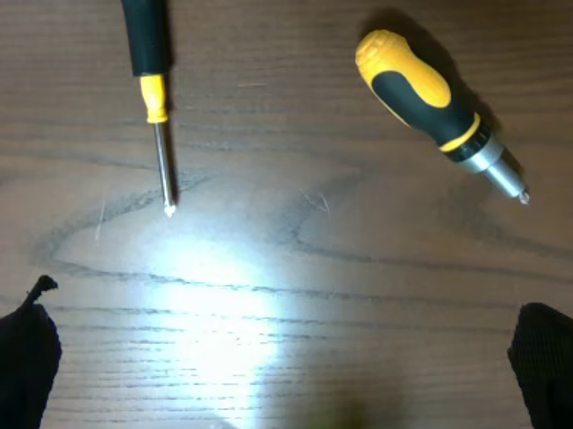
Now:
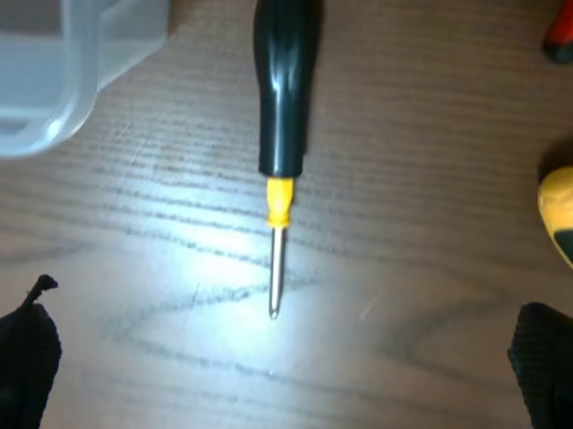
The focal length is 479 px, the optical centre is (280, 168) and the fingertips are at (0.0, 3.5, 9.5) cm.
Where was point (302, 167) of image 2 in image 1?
[171, 74]
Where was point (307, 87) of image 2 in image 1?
[165, 6]
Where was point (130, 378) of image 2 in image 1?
[60, 303]
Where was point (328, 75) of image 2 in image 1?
out of view
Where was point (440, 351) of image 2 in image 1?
[323, 233]
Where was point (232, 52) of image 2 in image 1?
out of view
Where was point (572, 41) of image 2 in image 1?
out of view
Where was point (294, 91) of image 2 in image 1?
[145, 0]
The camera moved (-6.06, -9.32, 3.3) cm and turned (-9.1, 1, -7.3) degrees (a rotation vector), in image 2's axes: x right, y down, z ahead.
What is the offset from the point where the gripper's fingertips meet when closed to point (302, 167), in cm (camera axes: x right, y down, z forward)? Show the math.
In image 1: (171, 74)
Lens distortion: small
Corrected for the turn = (171, 74) rotated by (9.1, -1, 7.3) degrees = (175, -23)
Disparity in y = -23 - 167 = -190 px
Pixels from centre = -23 - 168 = -191 px
Depth = (focal length * move down - pixels from centre * move ahead) / disparity = (479 * (-9.32) - (-191) * 3.3) / (-190) = (-4464.28 - (-630.3)) / (-190) = -3833.98 / (-190) = 20.2 cm
Right of the camera = (x - centre x) * depth / focal length = (302 - 280) * 20.2 / 479 = 0.9 cm
Down from the camera = (y - centre y) * depth / focal length = (167 - 168) * 20.2 / 479 = 0.0 cm
Offset = (right, down, depth) - fingertips = (0.9, 0.0, 20.2) - (0.0, 3.5, 9.5) = (0.9, -3.5, 10.7) cm
Between the fingers? no
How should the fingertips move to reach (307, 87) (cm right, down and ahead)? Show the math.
In image 1: (165, 6)
Lens distortion: small
Corrected for the turn = (165, 6) rotated by (9.1, -1, 7.3) degrees = (176, -101)
Disparity in y = -101 - 87 = -188 px
Pixels from centre = -101 - 168 = -269 px
Depth = (focal length * move down - pixels from centre * move ahead) / disparity = (479 * (-9.32) - (-269) * 3.3) / (-188) = (-4464.28 - (-887.7)) / (-188) = -3576.58 / (-188) = 19.0 cm
Right of the camera = (x - centre x) * depth / focal length = (307 - 280) * 19.0 / 479 = 1.1 cm
Down from the camera = (y - centre y) * depth / focal length = (87 - 168) * 19.0 / 479 = -3.2 cm
Offset = (right, down, depth) - fingertips = (1.1, -3.2, 19.0) - (0.0, 3.5, 9.5) = (1.1, -6.7, 9.5) cm
Between the fingers? no
